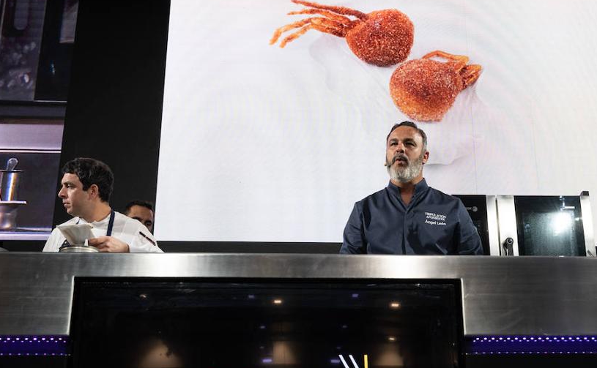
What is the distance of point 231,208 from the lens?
10.5 feet

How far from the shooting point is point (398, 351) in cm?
117

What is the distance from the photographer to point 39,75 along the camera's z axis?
3.45 m

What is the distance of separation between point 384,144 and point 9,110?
189cm

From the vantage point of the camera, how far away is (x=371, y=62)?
3.39m

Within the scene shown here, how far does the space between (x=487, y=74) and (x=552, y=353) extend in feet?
7.88

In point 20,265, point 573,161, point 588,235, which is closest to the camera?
point 20,265

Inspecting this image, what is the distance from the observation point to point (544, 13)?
3418 millimetres

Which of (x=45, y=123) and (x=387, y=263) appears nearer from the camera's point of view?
(x=387, y=263)

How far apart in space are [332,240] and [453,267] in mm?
1962

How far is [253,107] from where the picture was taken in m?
3.32

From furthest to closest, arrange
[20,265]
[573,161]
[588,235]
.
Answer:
[573,161]
[588,235]
[20,265]

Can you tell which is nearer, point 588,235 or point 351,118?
point 588,235

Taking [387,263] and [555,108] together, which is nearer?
[387,263]

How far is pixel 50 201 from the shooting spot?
129 inches

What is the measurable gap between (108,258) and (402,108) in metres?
2.35

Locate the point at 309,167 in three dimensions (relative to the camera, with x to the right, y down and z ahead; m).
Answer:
(0.06, -0.08, 3.25)

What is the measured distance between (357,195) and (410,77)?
27.3 inches

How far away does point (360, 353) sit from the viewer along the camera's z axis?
116cm

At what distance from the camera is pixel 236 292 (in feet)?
3.90

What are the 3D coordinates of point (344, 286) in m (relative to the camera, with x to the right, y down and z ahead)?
(0.08, 0.19, 1.20)

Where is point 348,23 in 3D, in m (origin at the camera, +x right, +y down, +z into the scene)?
(0.26, -0.85, 3.44)

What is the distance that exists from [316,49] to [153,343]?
8.12ft
